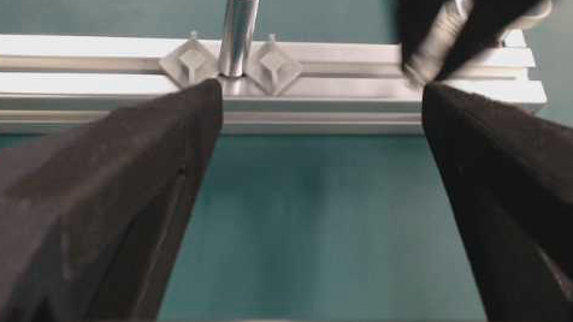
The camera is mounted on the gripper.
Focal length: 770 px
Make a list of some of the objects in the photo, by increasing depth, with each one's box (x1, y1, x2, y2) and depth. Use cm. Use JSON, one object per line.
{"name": "metal diamond-shaped block", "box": [159, 34, 219, 88], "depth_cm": 31.4}
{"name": "metal diamond-shaped block", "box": [246, 37, 302, 95], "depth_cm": 31.9}

